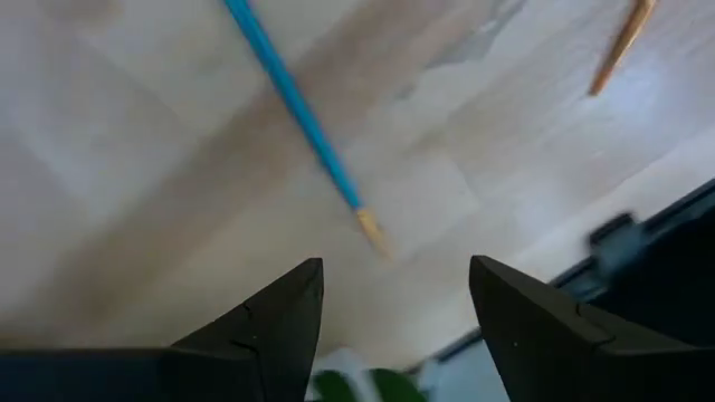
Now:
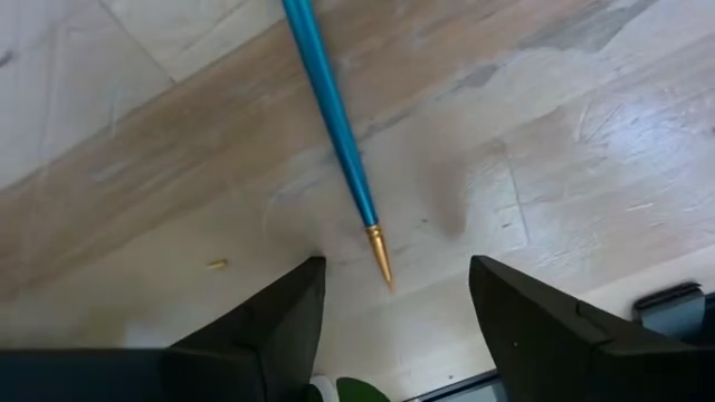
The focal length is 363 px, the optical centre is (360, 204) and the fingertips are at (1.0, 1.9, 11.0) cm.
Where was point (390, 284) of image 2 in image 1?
[384, 255]
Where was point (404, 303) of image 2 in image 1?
[398, 269]
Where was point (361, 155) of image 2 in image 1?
[341, 158]
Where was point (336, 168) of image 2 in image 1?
[324, 172]
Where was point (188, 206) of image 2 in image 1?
[232, 214]
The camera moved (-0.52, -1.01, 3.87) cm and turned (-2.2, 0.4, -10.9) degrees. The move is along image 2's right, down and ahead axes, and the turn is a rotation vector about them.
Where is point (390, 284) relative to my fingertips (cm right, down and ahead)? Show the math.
Same point in image 1: (384, 255)
Lens distortion: small
Without the rotation = (384, 255) rotated by (2.2, -0.4, 10.9) degrees = (373, 244)
Disparity in y = 244 - 284 = -40 px
Pixels from centre = 244 - 204 = 40 px
Depth = (focal length * move down - pixels from centre * move ahead) / disparity = (363 * (-1.01) - 40 * 3.87) / (-40) = (-366.63 - 154.8) / (-40) = -521.43 / (-40) = 13.0 cm
Right of the camera = (x - centre x) * depth / focal length = (390 - 360) * 13.0 / 363 = 1.1 cm
Down from the camera = (y - centre y) * depth / focal length = (284 - 204) * 13.0 / 363 = 2.9 cm
Offset = (right, down, depth) - fingertips = (1.1, 2.9, 13.0) - (1.0, 1.9, 11.0) = (0.1, 1.0, 2.0) cm
Between the fingers? no
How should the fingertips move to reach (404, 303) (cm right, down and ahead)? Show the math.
Same point in image 1: (398, 269)
Lens distortion: small
Without the rotation = (398, 269) rotated by (2.2, -0.4, 10.9) degrees = (384, 260)
Disparity in y = 260 - 303 = -43 px
Pixels from centre = 260 - 204 = 56 px
Depth = (focal length * move down - pixels from centre * move ahead) / disparity = (363 * (-1.01) - 56 * 3.87) / (-43) = (-366.63 - 216.72) / (-43) = -583.35 / (-43) = 13.6 cm
Right of the camera = (x - centre x) * depth / focal length = (404 - 360) * 13.6 / 363 = 1.6 cm
Down from the camera = (y - centre y) * depth / focal length = (303 - 204) * 13.6 / 363 = 3.7 cm
Offset = (right, down, depth) - fingertips = (1.6, 3.7, 13.6) - (1.0, 1.9, 11.0) = (0.6, 1.8, 2.6) cm
Between the fingers? no
